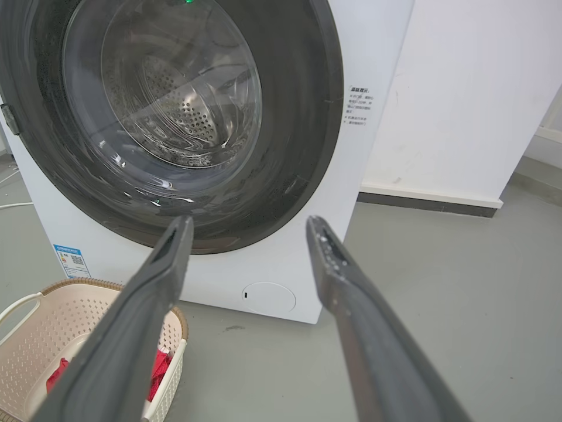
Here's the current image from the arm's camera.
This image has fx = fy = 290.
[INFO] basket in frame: yes
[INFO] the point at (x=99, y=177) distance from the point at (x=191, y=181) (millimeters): 161
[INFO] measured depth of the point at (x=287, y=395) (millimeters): 559
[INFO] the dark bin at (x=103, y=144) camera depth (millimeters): no dark bin visible
